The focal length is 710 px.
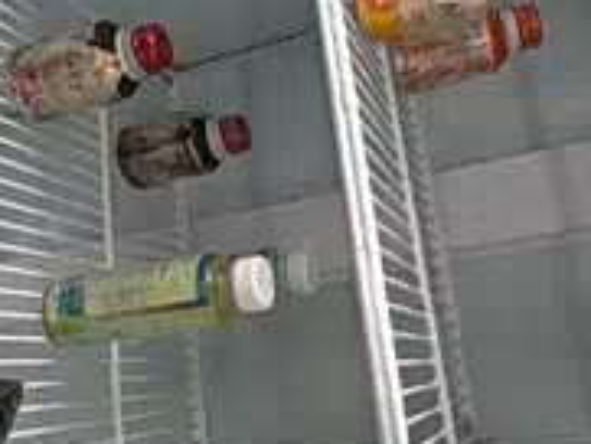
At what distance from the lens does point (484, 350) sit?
729 millimetres

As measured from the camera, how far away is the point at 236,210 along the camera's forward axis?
0.828 meters

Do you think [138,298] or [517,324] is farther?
[517,324]

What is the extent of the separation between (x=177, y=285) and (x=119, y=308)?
0.053 metres

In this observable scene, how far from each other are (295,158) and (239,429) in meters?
0.305

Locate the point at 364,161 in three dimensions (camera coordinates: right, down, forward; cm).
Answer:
(4.0, -3.6, 41.7)

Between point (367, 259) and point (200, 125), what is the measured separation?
31.7cm

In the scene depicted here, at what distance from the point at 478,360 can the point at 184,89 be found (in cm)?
46.3

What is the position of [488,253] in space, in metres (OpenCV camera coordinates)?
(0.197, 0.031, 0.737)

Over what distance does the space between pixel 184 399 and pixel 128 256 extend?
168mm

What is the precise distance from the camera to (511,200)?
0.729 metres

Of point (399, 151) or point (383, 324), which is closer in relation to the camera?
point (383, 324)

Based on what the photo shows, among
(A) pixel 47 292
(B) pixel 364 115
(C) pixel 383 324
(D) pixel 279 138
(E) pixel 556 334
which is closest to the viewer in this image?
(C) pixel 383 324

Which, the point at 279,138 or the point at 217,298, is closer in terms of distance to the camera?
the point at 217,298

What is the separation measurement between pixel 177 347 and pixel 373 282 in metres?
0.429

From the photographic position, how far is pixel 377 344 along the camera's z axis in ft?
1.300

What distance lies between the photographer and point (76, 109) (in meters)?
0.565

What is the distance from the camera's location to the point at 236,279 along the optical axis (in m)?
0.515

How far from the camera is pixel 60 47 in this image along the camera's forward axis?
0.541m

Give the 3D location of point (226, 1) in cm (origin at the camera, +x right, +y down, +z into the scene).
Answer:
(-7.2, -23.1, 72.7)

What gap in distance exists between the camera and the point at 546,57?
29.58 inches

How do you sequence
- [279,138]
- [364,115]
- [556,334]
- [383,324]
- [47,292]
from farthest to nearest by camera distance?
1. [279,138]
2. [556,334]
3. [47,292]
4. [364,115]
5. [383,324]

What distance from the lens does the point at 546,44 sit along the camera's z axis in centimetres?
75.1
